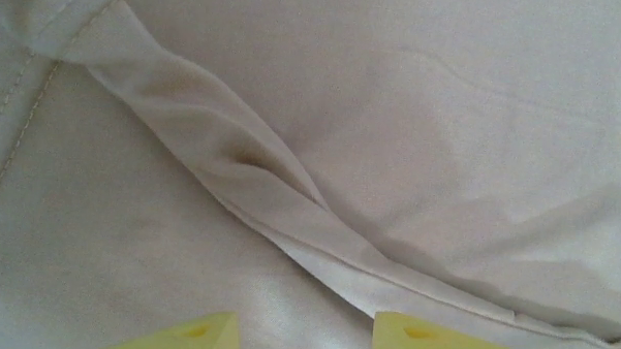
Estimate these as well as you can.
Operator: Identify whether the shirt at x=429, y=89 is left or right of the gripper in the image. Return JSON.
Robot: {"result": "right"}
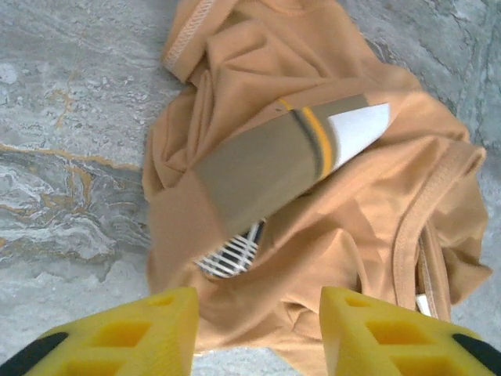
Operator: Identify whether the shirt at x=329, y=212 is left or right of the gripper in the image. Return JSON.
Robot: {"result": "right"}
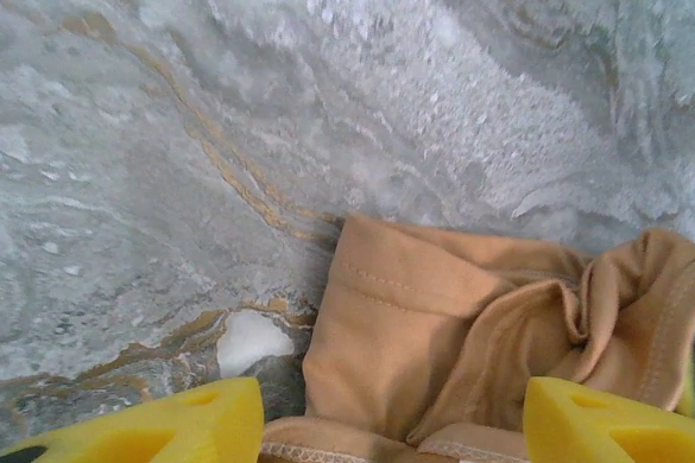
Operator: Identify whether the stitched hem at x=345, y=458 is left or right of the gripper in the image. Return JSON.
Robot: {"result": "left"}
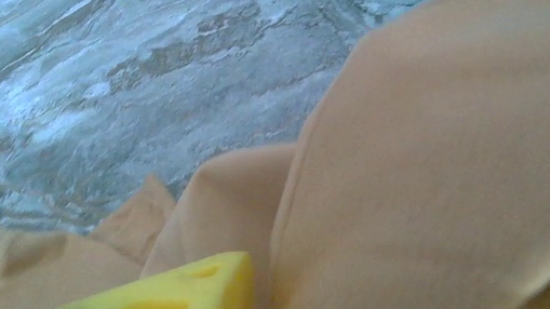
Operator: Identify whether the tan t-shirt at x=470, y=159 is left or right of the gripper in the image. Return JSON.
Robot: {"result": "right"}
